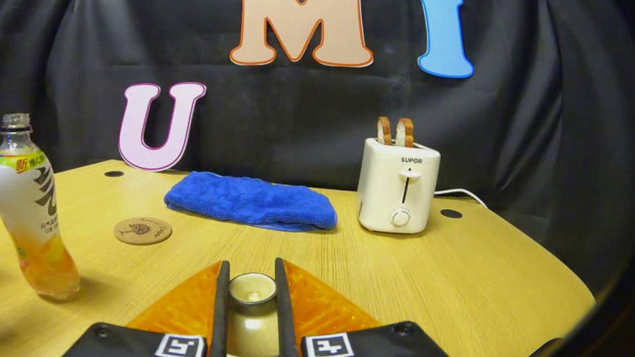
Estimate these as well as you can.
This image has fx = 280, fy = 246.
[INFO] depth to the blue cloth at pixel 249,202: 517 millimetres
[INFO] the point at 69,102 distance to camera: 764 millimetres
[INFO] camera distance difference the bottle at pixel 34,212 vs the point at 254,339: 26 millimetres
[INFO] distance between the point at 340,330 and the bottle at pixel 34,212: 235 millimetres
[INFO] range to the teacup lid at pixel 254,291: 124 millimetres
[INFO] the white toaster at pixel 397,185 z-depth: 456 millimetres
